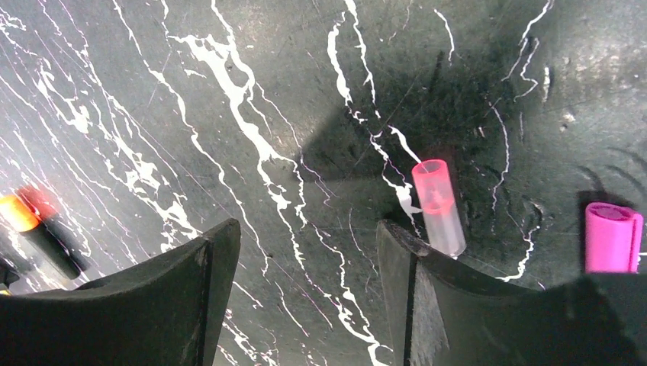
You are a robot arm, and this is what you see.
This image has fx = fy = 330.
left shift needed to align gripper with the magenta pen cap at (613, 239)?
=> No
